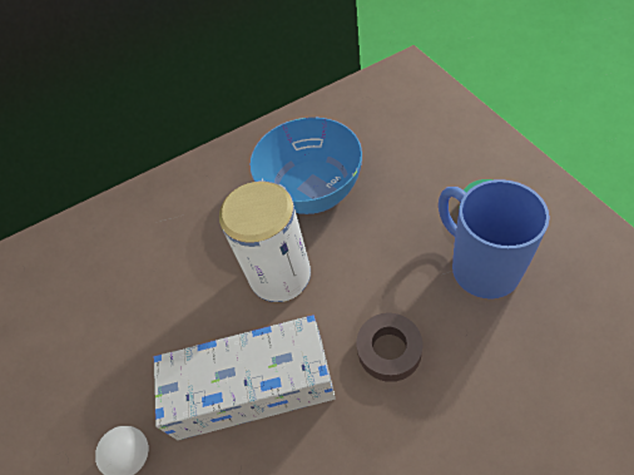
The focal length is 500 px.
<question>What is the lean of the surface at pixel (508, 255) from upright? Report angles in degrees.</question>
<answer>0</answer>
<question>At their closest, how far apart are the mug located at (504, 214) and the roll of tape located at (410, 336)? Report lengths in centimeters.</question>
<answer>6.8</answer>
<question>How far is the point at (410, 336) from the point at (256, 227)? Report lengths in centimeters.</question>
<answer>17.3</answer>
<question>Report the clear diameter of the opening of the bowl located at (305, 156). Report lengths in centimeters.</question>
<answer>12.1</answer>
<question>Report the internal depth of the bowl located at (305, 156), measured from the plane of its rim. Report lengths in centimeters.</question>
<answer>5.0</answer>
